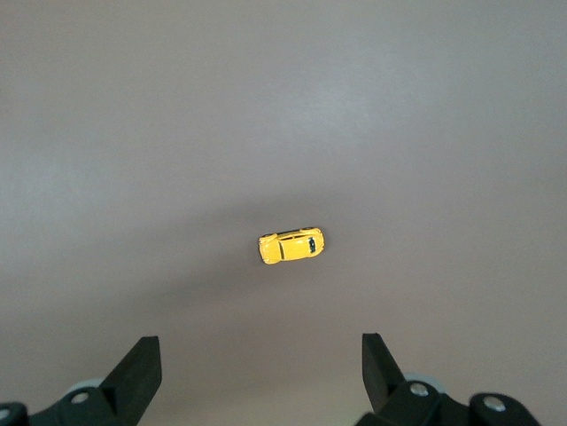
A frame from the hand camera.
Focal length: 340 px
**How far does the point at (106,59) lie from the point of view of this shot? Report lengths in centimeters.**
Roughly 53.8 cm.

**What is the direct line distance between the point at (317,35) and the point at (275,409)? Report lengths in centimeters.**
Roughly 65.4 cm.

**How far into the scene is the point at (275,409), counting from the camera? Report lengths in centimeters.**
Roughly 64.0 cm.

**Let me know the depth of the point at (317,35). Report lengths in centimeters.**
Roughly 52.3 cm.

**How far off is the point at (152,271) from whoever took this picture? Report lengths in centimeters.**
Roughly 59.8 cm.

